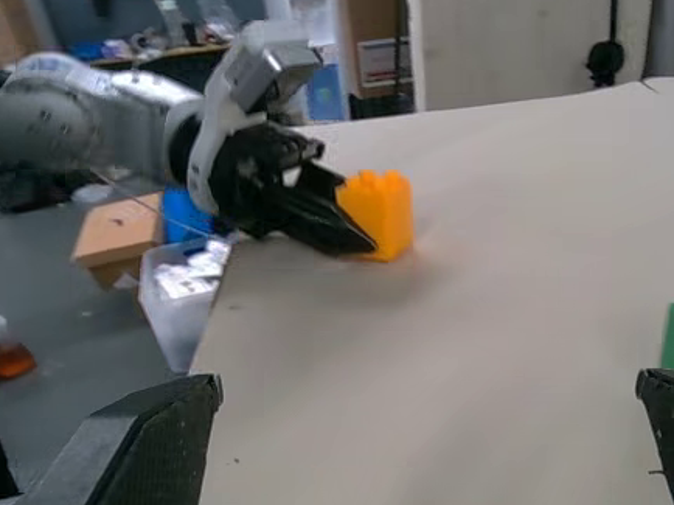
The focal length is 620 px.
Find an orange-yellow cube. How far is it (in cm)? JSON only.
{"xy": [373, 199], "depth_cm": 31.9}
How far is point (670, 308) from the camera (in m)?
0.211
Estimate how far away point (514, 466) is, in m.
0.203
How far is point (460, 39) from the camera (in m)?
1.039
